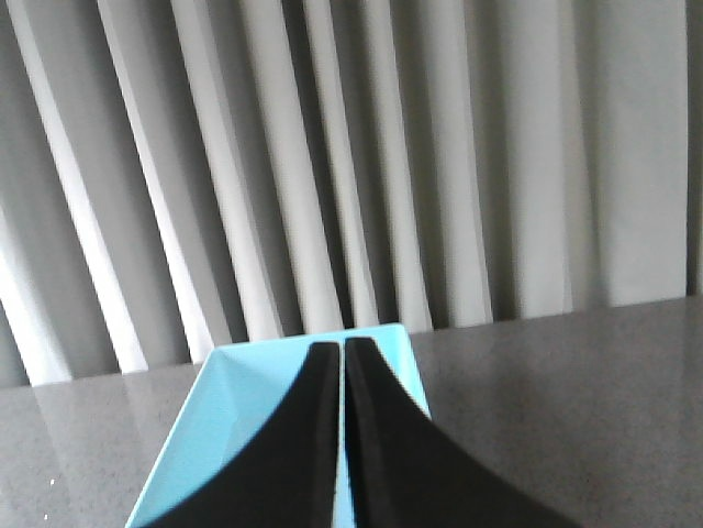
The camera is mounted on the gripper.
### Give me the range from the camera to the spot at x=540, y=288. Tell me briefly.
About 0.808 m.

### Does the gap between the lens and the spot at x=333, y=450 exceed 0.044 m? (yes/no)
Yes.

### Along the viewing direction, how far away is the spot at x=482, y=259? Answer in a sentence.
It's about 0.788 m away.

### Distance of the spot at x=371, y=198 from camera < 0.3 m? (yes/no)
No.

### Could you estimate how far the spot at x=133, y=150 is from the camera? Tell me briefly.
0.770 m, roughly.

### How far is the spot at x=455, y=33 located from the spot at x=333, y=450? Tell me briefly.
About 0.665 m apart.

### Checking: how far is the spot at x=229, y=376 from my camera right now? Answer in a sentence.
The spot at x=229, y=376 sits about 0.653 m away.

